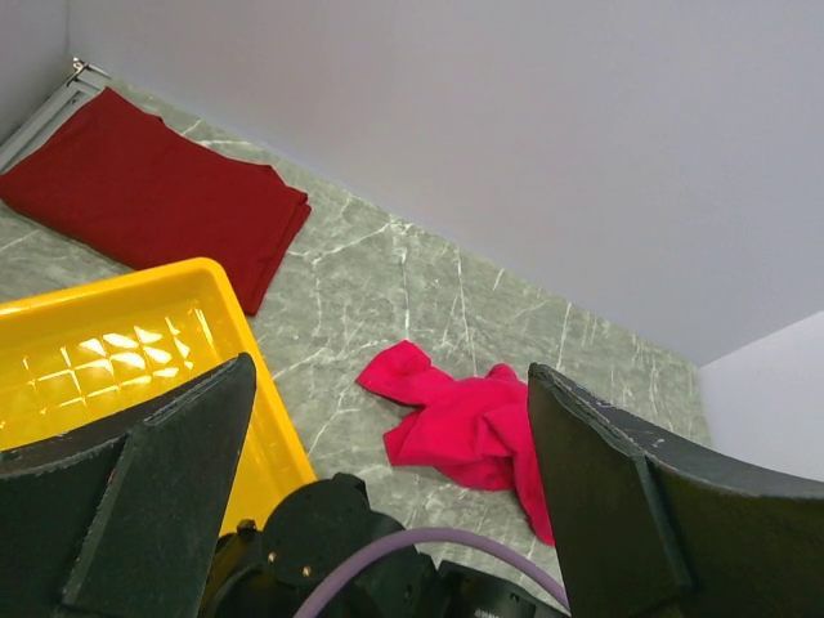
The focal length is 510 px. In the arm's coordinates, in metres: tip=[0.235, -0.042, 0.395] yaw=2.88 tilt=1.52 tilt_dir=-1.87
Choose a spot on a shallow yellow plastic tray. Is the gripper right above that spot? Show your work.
Shallow yellow plastic tray: at (90, 350)
Going straight down, the gripper lands at: (170, 563)
Error right in the picture ≈ -0.112 m
Error up in the picture ≈ 0.144 m
Picture right, in the arm's axes = (cos(yaw), sin(yaw)) = (cos(2.88), sin(2.88)) = (-0.966, 0.259)
Picture up, in the arm's axes = (-sin(yaw), cos(yaw)) = (-0.259, -0.966)
Move = error right × picture right + error up × picture up = -0.112 × (-0.966, 0.259) + 0.144 × (-0.259, -0.966) = (0.071, -0.168) m
New position = tip + move = (0.235, -0.042) + (0.071, -0.168) = (0.306, -0.210) m
Length of the move = √(0.071² + (-0.168)²) = 0.182 m
Lined up (within 0.02 m)? 0.182 ≥ 0.02, so no
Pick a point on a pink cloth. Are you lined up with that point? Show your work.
Pink cloth: at (468, 430)
Going straight down, the gripper lands at: (170, 563)
Error right in the picture ≈ 0.267 m
Error up in the picture ≈ 0.154 m
Picture right, in the arm's axes = (cos(yaw), sin(yaw)) = (cos(2.88), sin(2.88)) = (-0.966, 0.259)
Picture up, in the arm's axes = (-sin(yaw), cos(yaw)) = (-0.259, -0.966)
Move = error right × picture right + error up × picture up = 0.267 × (-0.966, 0.259) + 0.154 × (-0.259, -0.966) = (-0.298, -0.080) m
New position = tip + move = (0.235, -0.042) + (-0.298, -0.080) = (-0.063, -0.122) m
Length of the move = √((-0.298)² + (-0.080)²) = 0.309 m
Lined up (within 0.02 m)? 0.309 ≥ 0.02, so no
